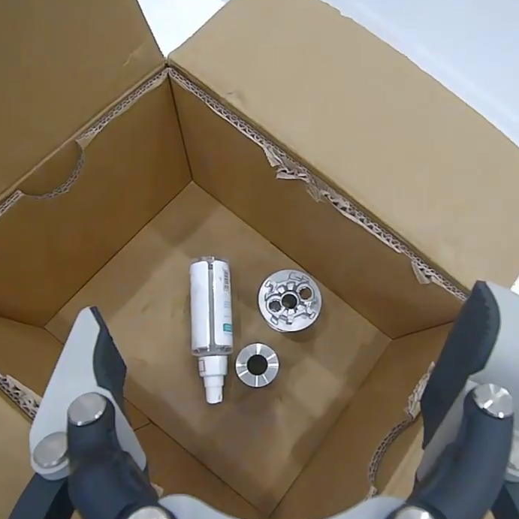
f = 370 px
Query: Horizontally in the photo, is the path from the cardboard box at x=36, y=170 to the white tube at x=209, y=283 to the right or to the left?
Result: right
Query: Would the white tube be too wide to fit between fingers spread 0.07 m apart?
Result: nope
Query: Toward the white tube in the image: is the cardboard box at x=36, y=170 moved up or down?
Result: down
